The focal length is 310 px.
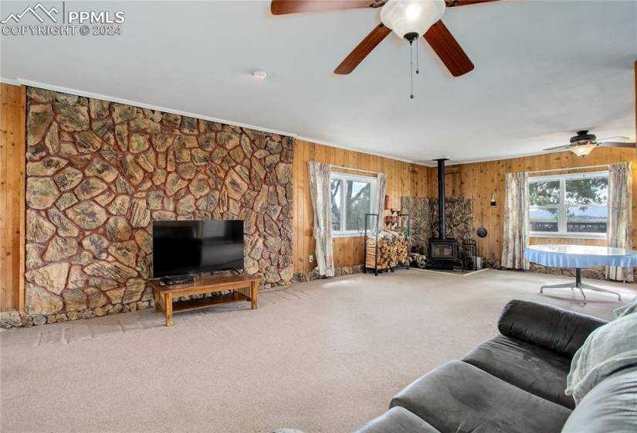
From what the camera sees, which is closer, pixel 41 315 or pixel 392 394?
pixel 392 394

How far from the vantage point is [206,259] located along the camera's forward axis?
398 centimetres

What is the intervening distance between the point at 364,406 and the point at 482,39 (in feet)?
9.19

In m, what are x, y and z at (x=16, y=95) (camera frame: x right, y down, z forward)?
(-3.20, -1.28, 3.27)

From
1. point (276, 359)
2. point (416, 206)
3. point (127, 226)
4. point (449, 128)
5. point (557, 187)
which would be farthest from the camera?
point (416, 206)

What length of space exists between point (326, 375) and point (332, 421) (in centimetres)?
50

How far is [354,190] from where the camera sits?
660 cm

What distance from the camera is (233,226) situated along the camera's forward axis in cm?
420

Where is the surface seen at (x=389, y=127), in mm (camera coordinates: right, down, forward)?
(1107, -1389, 4805)

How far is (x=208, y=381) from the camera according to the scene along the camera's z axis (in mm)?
2242

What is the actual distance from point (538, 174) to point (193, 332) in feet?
24.0

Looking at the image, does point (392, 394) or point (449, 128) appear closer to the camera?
point (392, 394)

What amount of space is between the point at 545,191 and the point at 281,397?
7153mm

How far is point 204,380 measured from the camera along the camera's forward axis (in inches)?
88.7

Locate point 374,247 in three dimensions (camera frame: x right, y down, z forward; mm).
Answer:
(1132, 637, 6281)

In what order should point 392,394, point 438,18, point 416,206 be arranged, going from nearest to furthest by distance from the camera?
1. point 438,18
2. point 392,394
3. point 416,206

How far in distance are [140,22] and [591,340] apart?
320 cm

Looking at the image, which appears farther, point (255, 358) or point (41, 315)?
point (41, 315)

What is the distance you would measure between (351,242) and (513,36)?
180 inches

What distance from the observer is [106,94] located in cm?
356

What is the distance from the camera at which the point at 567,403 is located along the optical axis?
1.34 m

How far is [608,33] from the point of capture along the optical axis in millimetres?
2320

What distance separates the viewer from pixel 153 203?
13.1 feet
